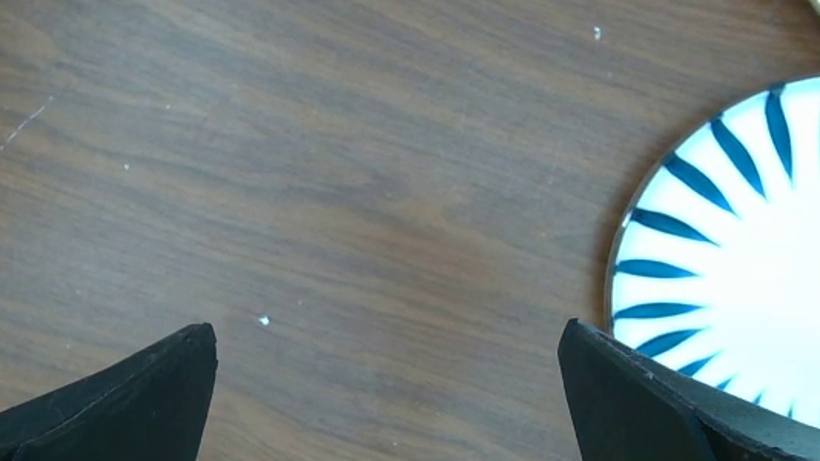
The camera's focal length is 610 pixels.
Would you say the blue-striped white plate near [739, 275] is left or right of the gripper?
right
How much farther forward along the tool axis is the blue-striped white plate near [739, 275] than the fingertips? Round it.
roughly 10cm
